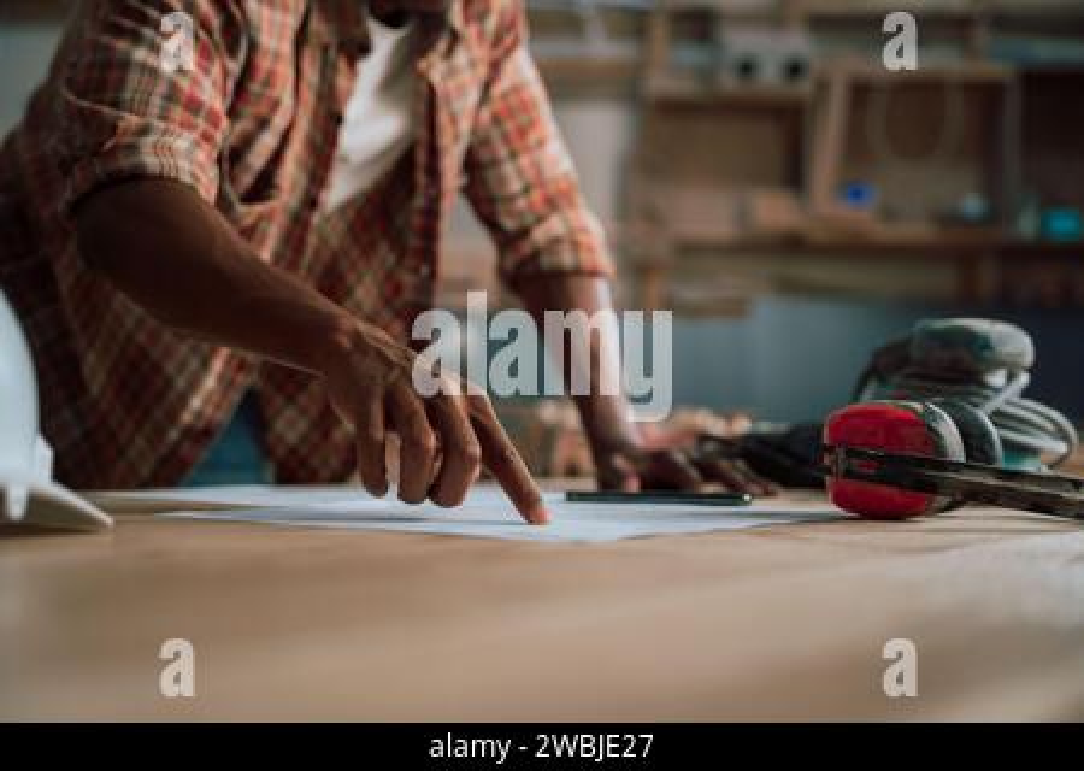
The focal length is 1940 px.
Measured along its longest side, the white paper located at (511, 526) is about 1.9 ft.
The white paper located at (511, 526) sits 5.3 ft from the camera.
